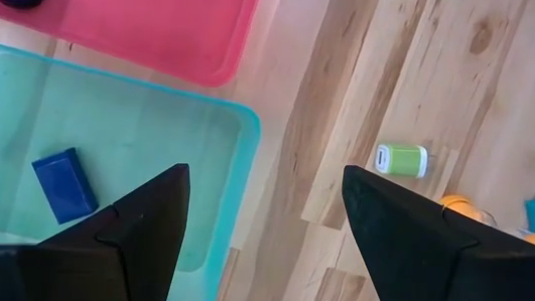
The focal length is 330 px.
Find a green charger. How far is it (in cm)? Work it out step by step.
Location: (403, 158)
Opposite edges: (399, 176), (403, 144)
Size in pixels = sqrt((403 - 399)^2 + (176 - 144)^2) = 32 px
Actual size ≈ 3.0 cm
Depth = focal length * actual size / size in pixels = 330 * 3.0 / 32 = 30.9 cm
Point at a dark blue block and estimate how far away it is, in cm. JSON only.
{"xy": [64, 184], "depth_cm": 28.9}
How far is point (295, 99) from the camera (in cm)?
31.3
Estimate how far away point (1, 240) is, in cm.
30.8
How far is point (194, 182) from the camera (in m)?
0.317
